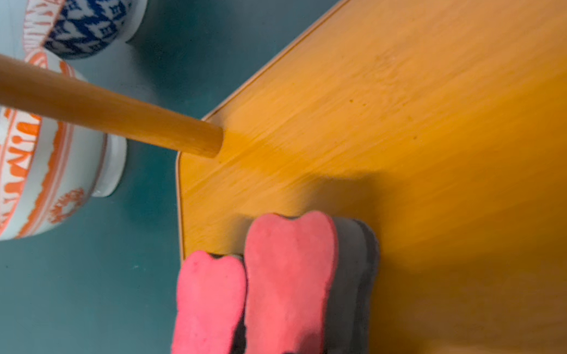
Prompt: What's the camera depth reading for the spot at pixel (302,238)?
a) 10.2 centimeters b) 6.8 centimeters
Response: a)

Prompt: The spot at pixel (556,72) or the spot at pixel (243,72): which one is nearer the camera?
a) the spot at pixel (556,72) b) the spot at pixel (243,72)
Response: a)

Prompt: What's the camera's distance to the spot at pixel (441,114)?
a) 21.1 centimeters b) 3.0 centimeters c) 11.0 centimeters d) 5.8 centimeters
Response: c)

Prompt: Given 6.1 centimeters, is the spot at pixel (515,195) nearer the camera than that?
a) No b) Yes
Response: a)

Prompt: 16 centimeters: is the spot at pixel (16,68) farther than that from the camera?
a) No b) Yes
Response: a)

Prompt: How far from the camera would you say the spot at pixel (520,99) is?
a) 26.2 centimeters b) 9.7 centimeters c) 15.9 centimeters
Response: b)

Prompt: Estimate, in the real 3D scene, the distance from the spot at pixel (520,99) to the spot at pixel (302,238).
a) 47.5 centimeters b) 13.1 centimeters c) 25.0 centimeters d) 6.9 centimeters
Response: d)

